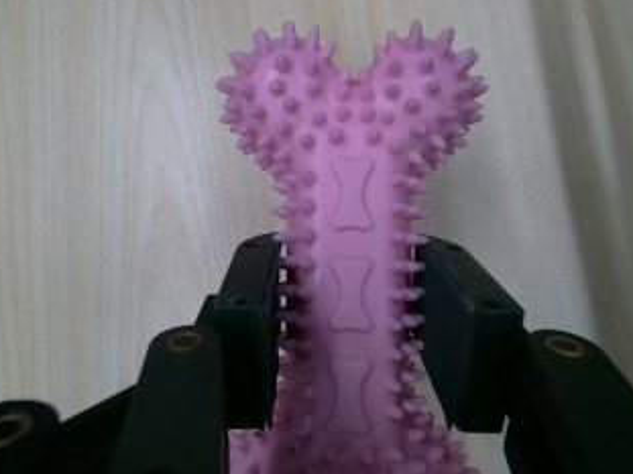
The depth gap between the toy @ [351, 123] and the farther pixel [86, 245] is 0.07 meters.
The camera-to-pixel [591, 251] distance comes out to 0.14 meters.
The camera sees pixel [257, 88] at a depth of 0.08 meters.
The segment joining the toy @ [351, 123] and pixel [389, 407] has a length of 0.05 meters.
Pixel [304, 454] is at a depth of 0.08 meters.
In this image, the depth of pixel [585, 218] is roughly 0.14 meters.
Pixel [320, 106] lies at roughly 0.08 meters from the camera.
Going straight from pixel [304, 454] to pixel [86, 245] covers 0.11 meters.
